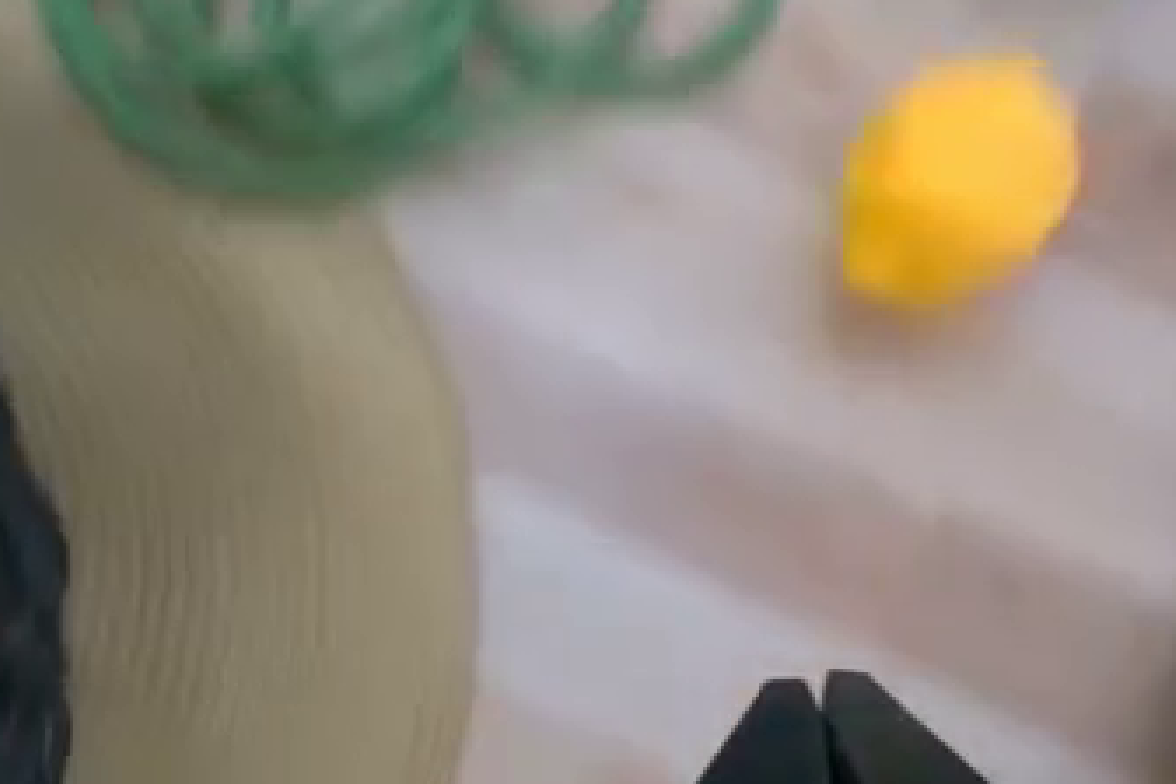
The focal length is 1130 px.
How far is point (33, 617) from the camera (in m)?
0.23
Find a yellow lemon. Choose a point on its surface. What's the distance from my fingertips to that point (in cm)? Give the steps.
Where the fingertips would meet: at (797, 721), depth ~ 10.9 cm
Yellow lemon: at (967, 148), depth ~ 25.8 cm
Forward = object depth - fingertip depth = 25.8 - 10.9 = 14.9 cm
Right of the fingertips ~ 5.4 cm
Down from the fingertips ~ -10.6 cm
Straight-line distance = sqrt(forward**2 + right**2 + down**2) = sqrt(14.9**2 + 5.4**2 + (-10.6)**2) = 19.1 cm
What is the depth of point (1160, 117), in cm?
30.4
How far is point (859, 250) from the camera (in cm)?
27.3
